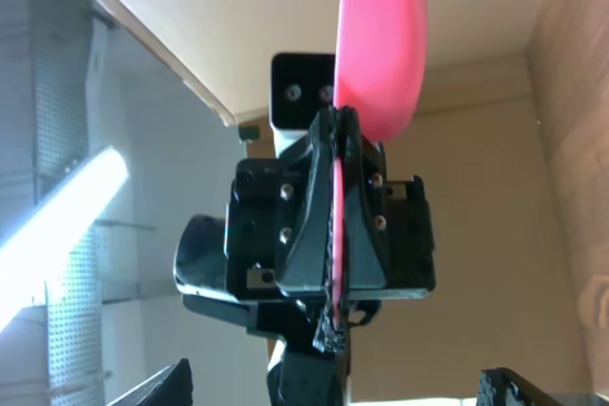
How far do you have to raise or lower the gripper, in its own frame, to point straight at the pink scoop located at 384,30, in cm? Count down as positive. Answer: -7.5
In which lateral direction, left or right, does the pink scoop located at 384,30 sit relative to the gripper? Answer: right
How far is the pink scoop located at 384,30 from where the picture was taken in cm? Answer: 14.2
